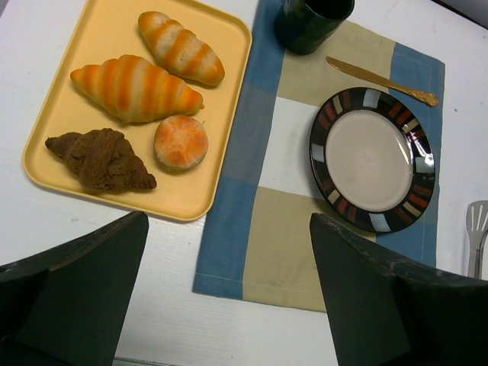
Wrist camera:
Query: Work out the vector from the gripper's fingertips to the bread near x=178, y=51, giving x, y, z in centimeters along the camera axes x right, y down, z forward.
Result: (-7.0, -18.6, 22.6)
